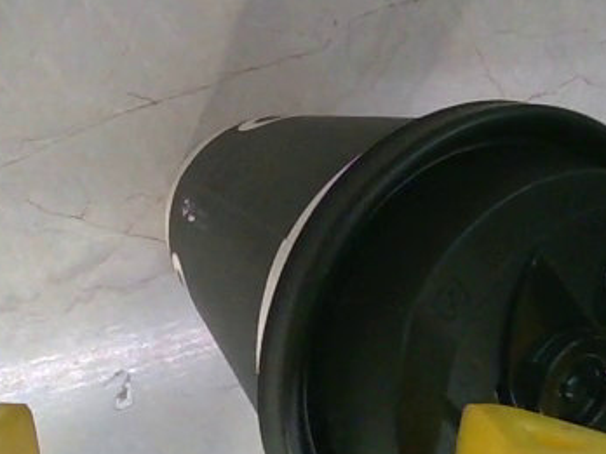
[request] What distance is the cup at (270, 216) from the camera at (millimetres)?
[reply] 133 millimetres
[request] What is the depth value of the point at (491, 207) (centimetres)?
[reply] 10.4 centimetres
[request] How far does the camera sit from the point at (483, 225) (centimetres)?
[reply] 10.3 centimetres
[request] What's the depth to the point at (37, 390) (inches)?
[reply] 7.9 inches
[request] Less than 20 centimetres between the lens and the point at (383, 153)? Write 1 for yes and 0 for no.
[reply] 1
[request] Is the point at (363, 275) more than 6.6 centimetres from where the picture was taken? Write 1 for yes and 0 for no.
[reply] 1
